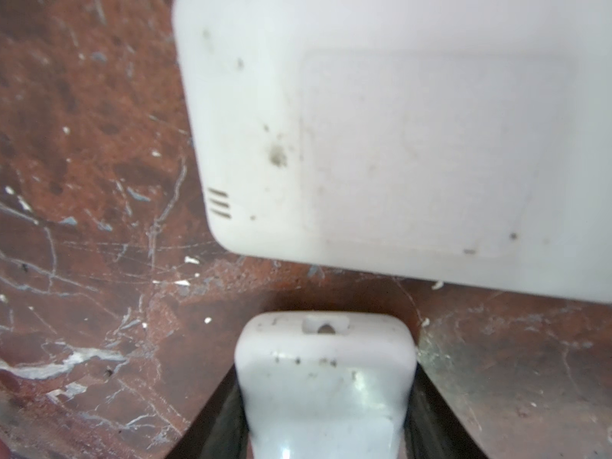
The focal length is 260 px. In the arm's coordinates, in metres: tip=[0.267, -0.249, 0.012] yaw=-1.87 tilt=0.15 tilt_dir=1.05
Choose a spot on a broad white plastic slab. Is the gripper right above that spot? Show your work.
Broad white plastic slab: at (324, 386)
Spot straight below the gripper: (328, 377)
Gap right in the picture ≈ 0.001 m
Gap up in the picture ≈ 0.015 m (measured parallel to the ground, though from here the point appears below the landing spot)
Picture right, in the arm's axes = (cos(yaw), sin(yaw)) = (cos(-1.87), sin(-1.87)) = (-0.295, -0.956)
Picture up, in the arm's axes = (-sin(yaw), cos(yaw)) = (0.956, -0.295)
Move = gap right × picture right + gap up × picture up = 0.001 × (-0.295, -0.956) + 0.015 × (0.956, -0.295) = (0.014, -0.005) m
Goal = tip + move = (0.267, -0.249) + (0.014, -0.005) = (0.281, -0.254) m
Length of the move = √(0.014² + (-0.005)²) = 0.015 m
Lined up (within 0.02 m)? 0.015 < 0.02, so yes
